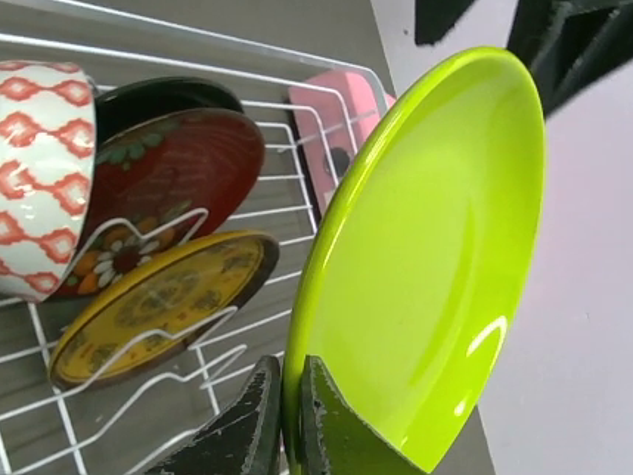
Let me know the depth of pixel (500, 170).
8 in
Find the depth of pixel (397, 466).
3 in
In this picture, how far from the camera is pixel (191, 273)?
13 in
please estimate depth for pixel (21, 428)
12 in
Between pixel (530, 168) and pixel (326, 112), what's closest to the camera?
pixel (530, 168)
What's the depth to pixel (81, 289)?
14 in
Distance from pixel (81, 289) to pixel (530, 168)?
11 in
